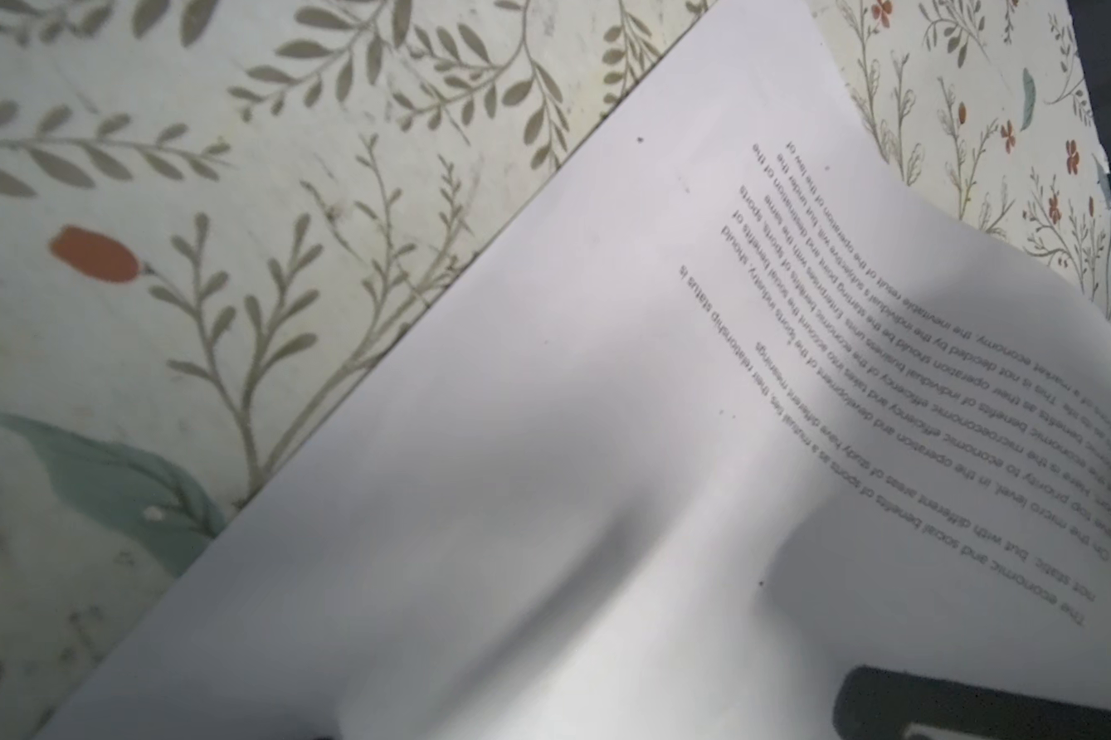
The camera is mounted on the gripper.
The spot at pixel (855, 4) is 0.0 inches above the tabletop.
